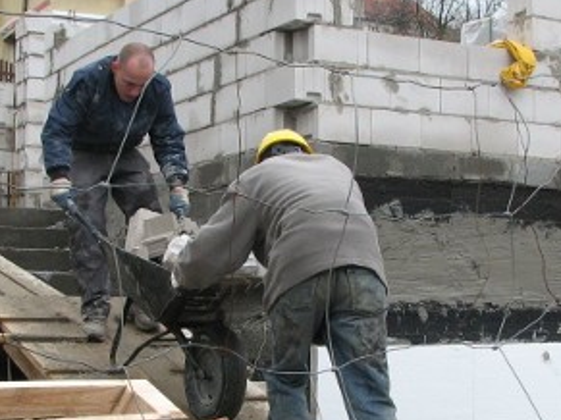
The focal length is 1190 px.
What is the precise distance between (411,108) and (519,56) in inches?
34.6

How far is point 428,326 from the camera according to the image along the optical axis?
24.4ft

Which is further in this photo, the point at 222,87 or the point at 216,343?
the point at 222,87

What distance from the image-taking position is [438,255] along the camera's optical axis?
7514 mm

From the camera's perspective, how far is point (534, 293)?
7992 millimetres

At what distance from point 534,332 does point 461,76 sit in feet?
5.86

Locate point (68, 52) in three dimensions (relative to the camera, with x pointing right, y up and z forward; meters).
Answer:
(-1.88, 1.39, 10.58)

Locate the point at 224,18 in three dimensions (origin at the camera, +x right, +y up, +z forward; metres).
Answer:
(-0.37, 1.26, 7.89)

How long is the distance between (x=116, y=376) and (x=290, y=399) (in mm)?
1541

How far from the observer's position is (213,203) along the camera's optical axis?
771 cm

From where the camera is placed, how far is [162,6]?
356 inches

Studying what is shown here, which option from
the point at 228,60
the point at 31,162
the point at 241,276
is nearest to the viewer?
the point at 241,276

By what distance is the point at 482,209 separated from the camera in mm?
7749

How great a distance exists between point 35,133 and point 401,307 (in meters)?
4.95

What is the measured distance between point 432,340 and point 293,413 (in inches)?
114

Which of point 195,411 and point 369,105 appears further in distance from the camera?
point 369,105

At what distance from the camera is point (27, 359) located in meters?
5.94

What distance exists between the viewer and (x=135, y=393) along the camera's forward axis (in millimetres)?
3141

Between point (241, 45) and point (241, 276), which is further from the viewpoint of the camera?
point (241, 45)

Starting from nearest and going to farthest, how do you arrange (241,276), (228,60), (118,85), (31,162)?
(241,276), (118,85), (228,60), (31,162)

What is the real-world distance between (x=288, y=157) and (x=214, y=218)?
40 centimetres

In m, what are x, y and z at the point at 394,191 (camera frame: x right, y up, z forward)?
(0.70, 0.11, 7.32)

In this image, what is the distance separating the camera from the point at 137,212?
255 inches
